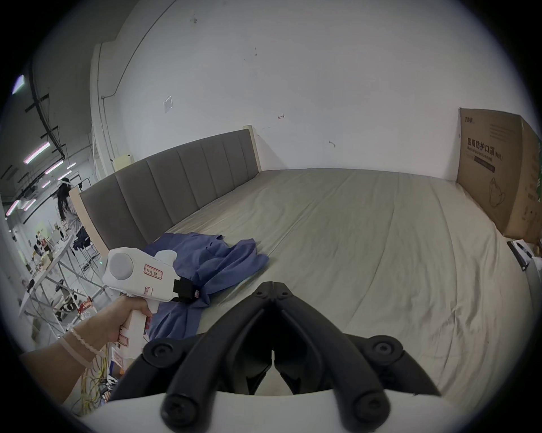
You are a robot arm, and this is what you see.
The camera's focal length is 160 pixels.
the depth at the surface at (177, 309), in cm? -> ~28.4 cm
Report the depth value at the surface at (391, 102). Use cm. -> ~59.5 cm
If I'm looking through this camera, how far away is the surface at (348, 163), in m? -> ~0.943 m
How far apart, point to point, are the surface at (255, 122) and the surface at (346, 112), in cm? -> ~66.0 cm
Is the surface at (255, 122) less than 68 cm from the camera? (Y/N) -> N
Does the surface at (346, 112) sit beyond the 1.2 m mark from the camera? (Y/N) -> N
